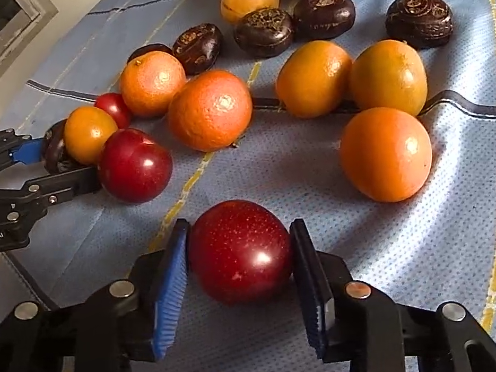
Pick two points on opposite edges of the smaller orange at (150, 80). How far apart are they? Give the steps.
Real size ≈ 4.5 cm
Opposite edges: (131, 110), (169, 54)
Size in pixels = √((169 - 131)² + (110 - 54)²) = 68 px
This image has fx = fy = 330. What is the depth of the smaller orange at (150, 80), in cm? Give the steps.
Distance = focal length · real size / size in pixels = 330 · 4.5 / 68 = 21.8 cm
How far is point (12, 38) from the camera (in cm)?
109.7
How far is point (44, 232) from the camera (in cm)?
20.3
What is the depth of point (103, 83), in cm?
30.7
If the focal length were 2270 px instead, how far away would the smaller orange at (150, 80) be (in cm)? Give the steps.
Distance = focal length · real size / size in pixels = 2270 · 4.5 / 68 = 150.2 cm
